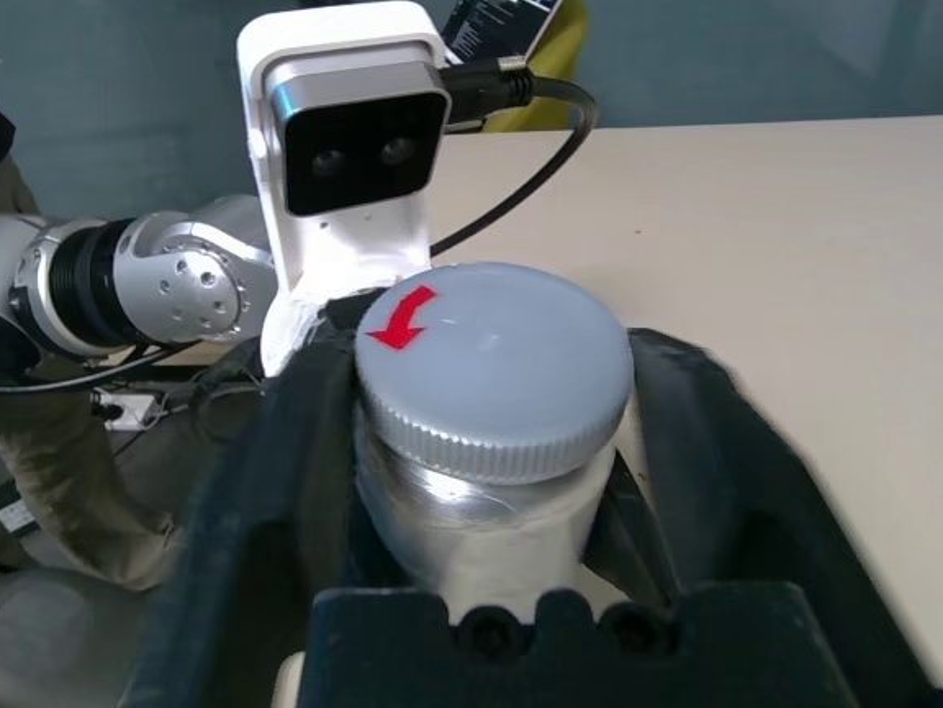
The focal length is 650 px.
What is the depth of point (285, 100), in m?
0.16
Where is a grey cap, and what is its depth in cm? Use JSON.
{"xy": [495, 367], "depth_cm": 12.2}
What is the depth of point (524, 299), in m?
0.14
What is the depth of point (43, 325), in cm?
30.9
